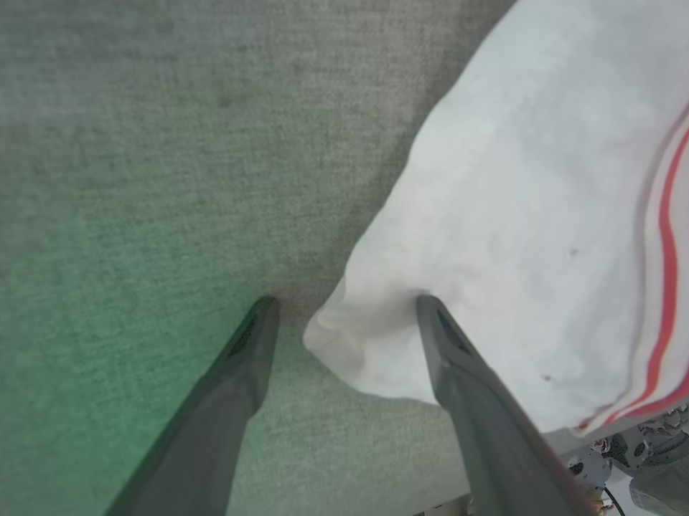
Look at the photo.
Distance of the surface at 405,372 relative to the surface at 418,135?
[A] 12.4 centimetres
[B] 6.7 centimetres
[B] 6.7 centimetres
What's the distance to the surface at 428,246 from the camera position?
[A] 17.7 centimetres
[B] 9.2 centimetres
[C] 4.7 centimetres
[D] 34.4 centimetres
[B] 9.2 centimetres
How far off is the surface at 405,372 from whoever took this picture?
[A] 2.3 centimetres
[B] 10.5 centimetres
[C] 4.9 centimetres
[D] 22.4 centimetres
[B] 10.5 centimetres
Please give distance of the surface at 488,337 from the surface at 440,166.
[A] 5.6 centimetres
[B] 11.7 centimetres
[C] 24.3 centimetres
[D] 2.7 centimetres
[A] 5.6 centimetres
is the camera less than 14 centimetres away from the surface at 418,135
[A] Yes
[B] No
[A] Yes
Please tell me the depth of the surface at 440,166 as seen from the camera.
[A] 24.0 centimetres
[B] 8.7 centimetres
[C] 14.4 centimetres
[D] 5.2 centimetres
[B] 8.7 centimetres
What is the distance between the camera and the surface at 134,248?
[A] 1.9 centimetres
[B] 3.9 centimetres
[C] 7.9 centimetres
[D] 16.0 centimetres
[C] 7.9 centimetres
